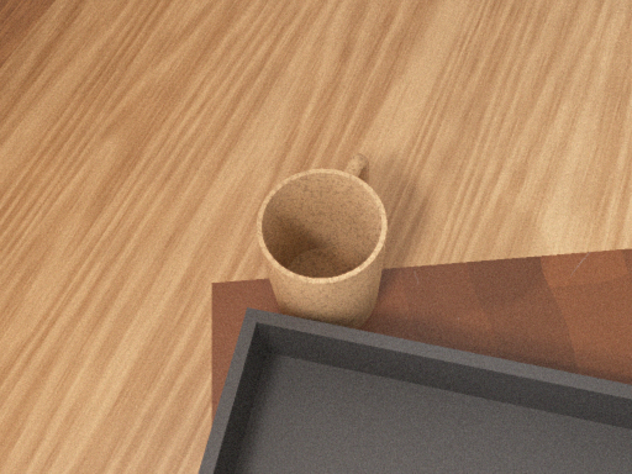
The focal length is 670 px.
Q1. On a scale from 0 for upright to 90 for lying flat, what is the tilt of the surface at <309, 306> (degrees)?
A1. 1

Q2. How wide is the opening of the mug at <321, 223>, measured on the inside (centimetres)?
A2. 6.8

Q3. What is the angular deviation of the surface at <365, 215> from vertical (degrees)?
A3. 1

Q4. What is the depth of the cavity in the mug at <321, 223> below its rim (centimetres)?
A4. 9.3

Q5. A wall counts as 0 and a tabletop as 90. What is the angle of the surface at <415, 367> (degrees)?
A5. 0

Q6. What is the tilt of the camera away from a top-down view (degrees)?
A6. 28

